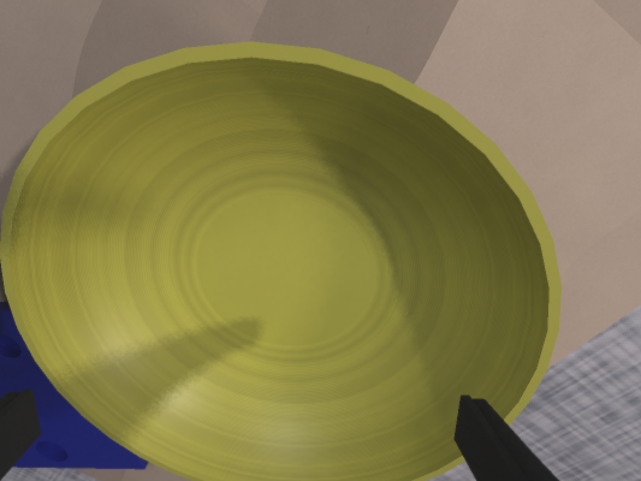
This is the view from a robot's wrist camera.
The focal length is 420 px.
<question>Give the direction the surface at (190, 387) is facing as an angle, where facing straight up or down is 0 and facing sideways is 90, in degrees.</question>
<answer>45°</answer>
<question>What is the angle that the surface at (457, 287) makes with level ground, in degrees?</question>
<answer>42°</answer>
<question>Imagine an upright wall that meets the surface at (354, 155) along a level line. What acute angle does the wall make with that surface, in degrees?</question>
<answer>51°</answer>
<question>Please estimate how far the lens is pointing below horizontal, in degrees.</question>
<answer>63°</answer>
